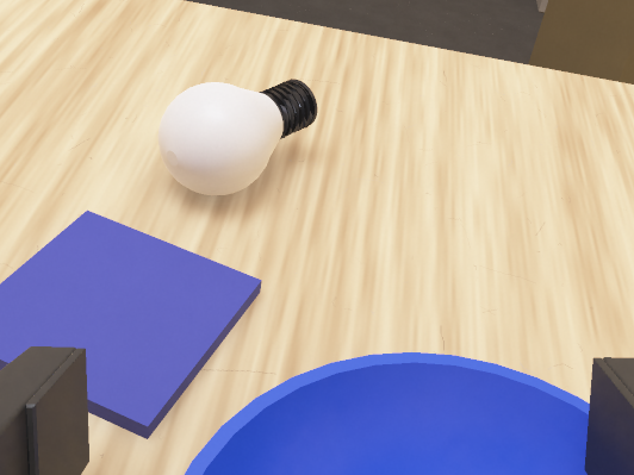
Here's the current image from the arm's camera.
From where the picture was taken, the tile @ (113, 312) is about 0.22 metres away.
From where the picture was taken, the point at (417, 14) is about 1.89 metres away.
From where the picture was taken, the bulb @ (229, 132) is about 0.24 metres away.
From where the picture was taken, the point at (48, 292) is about 0.22 metres away.
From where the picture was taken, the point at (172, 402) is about 0.20 metres away.
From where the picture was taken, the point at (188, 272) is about 0.23 metres away.
